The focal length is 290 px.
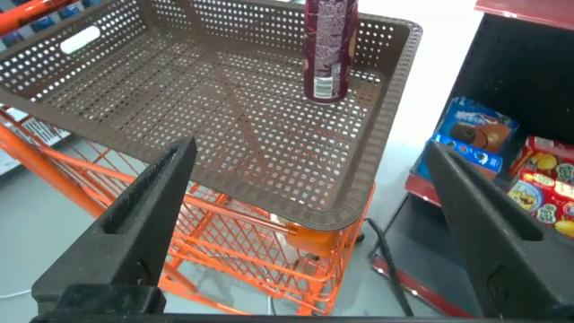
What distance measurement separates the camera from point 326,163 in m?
0.365

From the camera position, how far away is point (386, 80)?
17.68 inches

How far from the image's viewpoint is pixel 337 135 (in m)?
0.390

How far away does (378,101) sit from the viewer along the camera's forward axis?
1.381 ft

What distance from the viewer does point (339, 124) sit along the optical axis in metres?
0.402

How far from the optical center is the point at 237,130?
408mm

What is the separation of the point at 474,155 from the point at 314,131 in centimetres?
37.7

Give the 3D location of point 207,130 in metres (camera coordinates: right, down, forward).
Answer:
(-0.112, -0.048, 0.408)

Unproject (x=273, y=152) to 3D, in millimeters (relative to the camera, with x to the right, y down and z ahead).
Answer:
(-18, -15, 380)

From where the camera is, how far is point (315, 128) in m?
0.400

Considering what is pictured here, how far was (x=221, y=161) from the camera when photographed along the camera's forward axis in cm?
37.2

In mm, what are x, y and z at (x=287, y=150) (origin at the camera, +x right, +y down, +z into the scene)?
(0, -19, 383)

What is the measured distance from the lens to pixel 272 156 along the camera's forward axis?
0.376 m
